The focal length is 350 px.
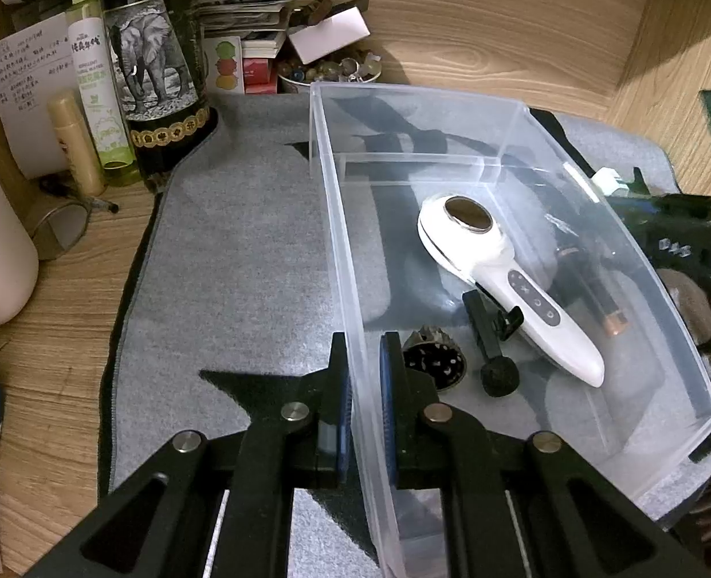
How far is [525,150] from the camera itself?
8.86 inches

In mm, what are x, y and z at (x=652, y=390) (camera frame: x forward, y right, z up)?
(147, 174, -66)

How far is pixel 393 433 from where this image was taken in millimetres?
79

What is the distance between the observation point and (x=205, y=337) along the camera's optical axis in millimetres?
178

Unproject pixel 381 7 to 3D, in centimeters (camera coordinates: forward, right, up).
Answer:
(30.2, 2.6, 31.4)

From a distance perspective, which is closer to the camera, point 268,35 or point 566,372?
point 566,372

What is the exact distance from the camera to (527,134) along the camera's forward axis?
21.9cm

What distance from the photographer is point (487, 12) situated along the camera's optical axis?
309mm

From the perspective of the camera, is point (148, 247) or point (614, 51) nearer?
point (148, 247)

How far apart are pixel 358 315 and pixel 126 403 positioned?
140 millimetres

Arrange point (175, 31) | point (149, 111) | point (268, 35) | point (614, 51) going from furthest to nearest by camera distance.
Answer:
point (614, 51), point (268, 35), point (149, 111), point (175, 31)

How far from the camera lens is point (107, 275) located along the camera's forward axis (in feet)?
0.672

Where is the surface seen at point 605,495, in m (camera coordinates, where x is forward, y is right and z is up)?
(0.048, 0.049, -0.043)

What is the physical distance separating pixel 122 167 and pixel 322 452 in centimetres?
29.5

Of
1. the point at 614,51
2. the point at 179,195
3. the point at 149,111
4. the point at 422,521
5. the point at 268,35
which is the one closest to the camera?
the point at 422,521

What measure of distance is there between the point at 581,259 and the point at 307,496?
20.1 centimetres

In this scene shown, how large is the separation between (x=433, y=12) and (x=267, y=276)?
35.8 centimetres

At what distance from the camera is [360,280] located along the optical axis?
20.7 centimetres

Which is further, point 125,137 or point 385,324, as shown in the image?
point 125,137

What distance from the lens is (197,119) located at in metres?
0.219

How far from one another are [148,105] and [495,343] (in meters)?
0.260

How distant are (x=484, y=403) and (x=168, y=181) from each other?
0.246m

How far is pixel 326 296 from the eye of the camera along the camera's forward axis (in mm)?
200
